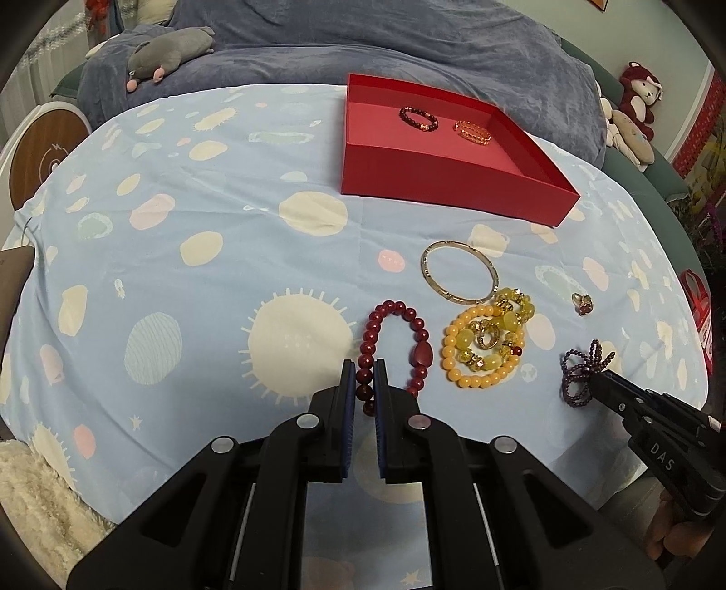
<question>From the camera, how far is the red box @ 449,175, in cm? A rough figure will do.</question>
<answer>20</answer>
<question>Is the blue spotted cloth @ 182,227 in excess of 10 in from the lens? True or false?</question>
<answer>False</answer>
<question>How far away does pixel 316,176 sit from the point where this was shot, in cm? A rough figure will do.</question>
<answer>23</answer>
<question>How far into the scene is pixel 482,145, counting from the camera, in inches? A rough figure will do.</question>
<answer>13</answer>
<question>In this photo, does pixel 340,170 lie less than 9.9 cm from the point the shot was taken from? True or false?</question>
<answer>False</answer>
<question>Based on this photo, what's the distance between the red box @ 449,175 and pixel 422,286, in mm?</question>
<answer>97</answer>
